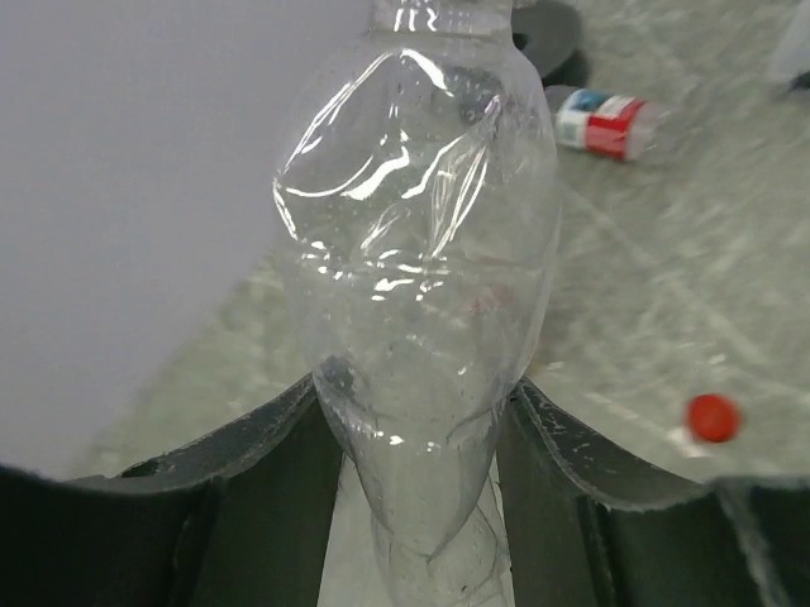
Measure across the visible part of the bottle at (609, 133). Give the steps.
Physical span ≈ 6.9 cm
Opposite edges: (606, 155), (616, 95)
Apparent span = √((616 - 606)² + (155 - 95)²) = 61 px
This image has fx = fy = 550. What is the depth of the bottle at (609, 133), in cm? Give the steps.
Distance from the camera = focal length × physical span / apparent span = 550 × 6.9 / 61 = 62.2 cm
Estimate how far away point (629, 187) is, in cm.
61.4
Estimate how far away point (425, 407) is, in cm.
10.9
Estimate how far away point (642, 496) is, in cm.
6.3
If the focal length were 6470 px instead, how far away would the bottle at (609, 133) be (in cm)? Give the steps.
Distance from the camera = focal length × physical span / apparent span = 6470 × 6.9 / 61 = 731.9 cm
